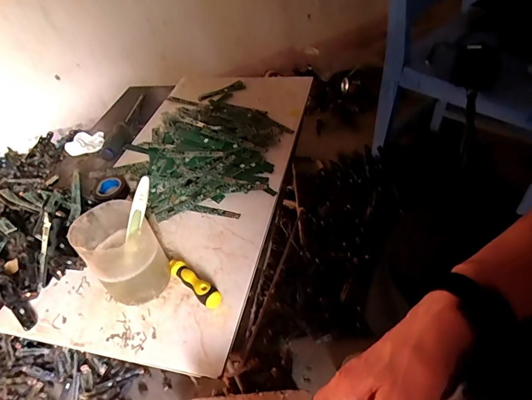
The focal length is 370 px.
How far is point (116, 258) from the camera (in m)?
0.388
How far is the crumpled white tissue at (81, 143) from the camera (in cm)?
71.3
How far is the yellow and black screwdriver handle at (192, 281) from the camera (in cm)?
43.9
